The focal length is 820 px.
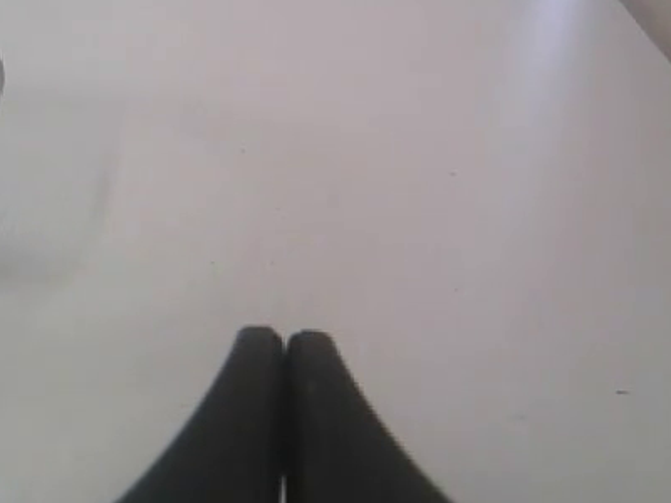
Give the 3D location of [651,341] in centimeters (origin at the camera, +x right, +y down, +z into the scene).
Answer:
(12.3, 3.4, 33.9)

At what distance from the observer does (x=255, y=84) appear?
0.482 metres

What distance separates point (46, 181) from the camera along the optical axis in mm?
402

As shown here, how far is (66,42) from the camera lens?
51.5cm

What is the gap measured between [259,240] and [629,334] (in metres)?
0.158

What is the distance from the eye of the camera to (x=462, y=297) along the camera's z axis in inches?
13.90

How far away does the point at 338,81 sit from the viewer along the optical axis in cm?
48.8

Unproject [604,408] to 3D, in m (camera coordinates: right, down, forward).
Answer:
(0.096, 0.055, 0.313)

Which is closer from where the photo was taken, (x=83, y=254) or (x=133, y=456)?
(x=133, y=456)

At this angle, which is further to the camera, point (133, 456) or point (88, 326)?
point (88, 326)

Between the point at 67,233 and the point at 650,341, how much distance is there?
0.250 m

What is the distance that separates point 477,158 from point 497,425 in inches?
6.65

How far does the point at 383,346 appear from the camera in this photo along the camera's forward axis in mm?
330

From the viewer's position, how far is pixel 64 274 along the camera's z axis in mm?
353

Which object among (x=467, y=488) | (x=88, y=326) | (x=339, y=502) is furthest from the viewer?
(x=88, y=326)

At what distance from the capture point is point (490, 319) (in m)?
0.344

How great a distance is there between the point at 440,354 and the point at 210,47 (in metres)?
0.281

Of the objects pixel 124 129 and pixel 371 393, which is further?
pixel 124 129

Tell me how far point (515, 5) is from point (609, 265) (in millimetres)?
272

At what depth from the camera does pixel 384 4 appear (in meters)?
0.576

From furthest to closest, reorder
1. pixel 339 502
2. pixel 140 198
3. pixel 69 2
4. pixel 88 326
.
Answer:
pixel 69 2 → pixel 140 198 → pixel 88 326 → pixel 339 502

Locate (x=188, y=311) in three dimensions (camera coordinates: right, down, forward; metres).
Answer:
(-0.060, 0.024, 0.339)

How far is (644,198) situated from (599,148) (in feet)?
0.145
